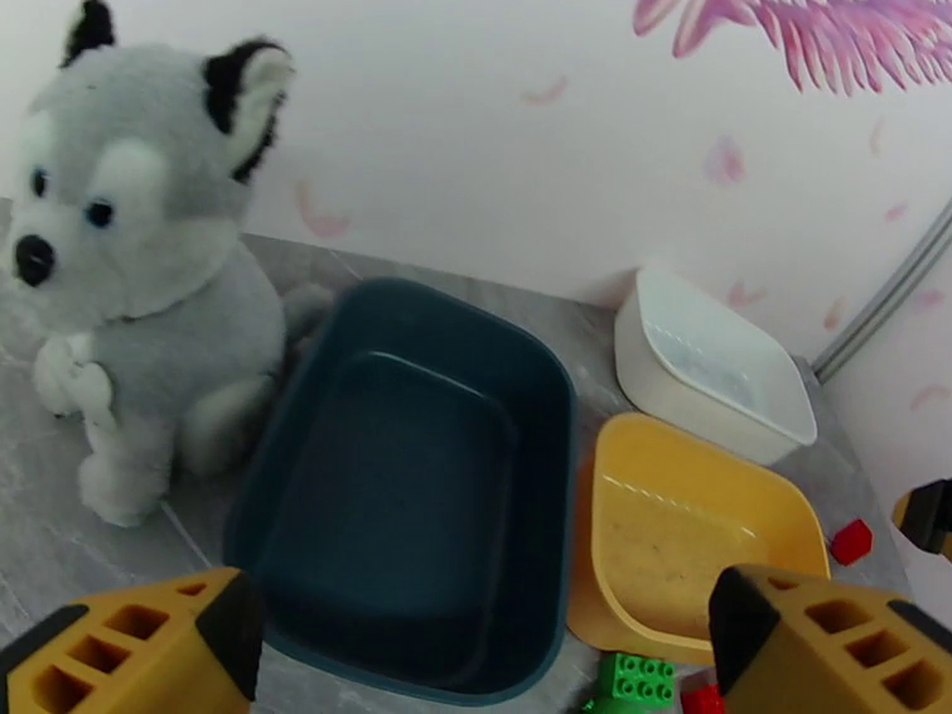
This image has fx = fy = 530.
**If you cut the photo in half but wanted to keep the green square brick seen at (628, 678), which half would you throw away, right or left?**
left

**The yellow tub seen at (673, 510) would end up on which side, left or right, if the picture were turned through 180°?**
left

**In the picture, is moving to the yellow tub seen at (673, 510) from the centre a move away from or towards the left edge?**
away from

